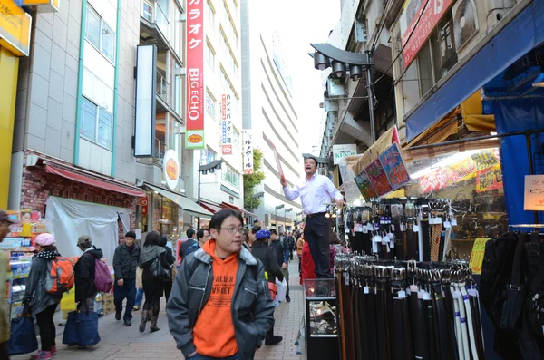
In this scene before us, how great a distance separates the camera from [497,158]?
564 cm

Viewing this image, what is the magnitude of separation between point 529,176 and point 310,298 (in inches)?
101

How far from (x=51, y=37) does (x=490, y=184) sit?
10553 mm

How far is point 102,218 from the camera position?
11.6m

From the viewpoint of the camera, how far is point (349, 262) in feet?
12.4

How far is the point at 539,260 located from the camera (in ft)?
9.55

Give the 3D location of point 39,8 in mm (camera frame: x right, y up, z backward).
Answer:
(-5606, 4130, -9195)

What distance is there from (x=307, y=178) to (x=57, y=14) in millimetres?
8959

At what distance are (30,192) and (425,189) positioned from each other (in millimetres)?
8742

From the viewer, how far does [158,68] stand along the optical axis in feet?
63.6

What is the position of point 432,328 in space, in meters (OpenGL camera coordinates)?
(1.25, -1.16, -2.97)

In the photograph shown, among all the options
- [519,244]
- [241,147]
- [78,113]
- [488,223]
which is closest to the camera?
[519,244]

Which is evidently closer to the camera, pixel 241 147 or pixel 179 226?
pixel 179 226

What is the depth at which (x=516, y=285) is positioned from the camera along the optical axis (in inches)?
117

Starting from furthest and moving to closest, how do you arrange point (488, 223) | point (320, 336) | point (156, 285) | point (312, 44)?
point (312, 44) > point (156, 285) > point (488, 223) > point (320, 336)

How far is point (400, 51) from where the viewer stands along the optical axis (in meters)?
8.46

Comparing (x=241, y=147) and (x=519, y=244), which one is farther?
(x=241, y=147)

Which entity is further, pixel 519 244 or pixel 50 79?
pixel 50 79

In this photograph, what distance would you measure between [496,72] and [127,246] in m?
7.18

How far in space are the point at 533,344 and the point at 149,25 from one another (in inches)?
679

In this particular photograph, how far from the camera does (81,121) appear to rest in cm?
1115

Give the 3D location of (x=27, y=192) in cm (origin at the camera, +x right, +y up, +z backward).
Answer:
(-560, -29, -875)

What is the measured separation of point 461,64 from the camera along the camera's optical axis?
4258mm
